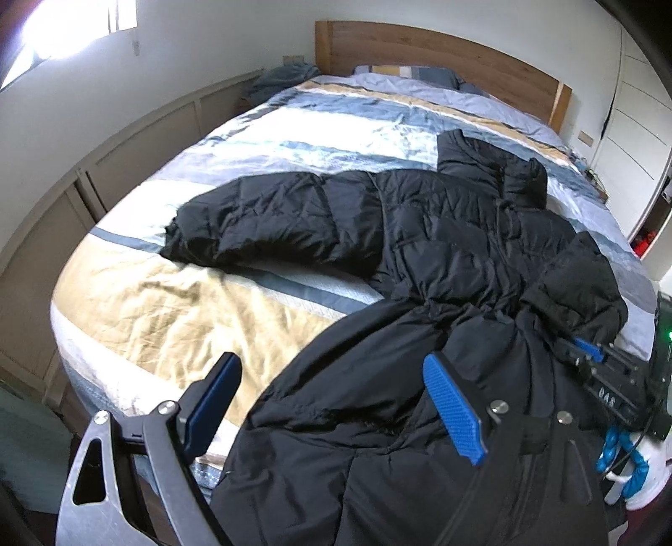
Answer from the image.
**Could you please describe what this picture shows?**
A wide-angle view of a bedroom shows a black padded coat spread over a bed with striped bedding, with black and blue gripper parts in the foreground.

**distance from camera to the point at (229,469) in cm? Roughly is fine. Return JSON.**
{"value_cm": 15}

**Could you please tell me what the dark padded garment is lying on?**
It is lying on the bed, on top of the duvet.

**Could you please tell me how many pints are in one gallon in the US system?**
There are eight pints in one US gallon.

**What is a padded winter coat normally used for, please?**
It is normally worn to keep a person warm in cold weather.

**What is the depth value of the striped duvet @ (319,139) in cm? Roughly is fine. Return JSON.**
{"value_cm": 60}

